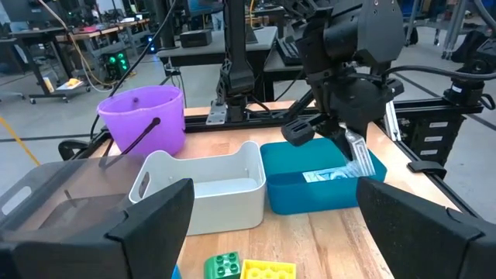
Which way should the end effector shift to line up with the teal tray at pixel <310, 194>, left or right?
right

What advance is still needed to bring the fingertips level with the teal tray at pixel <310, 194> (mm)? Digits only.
237

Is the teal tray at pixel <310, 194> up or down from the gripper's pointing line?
down

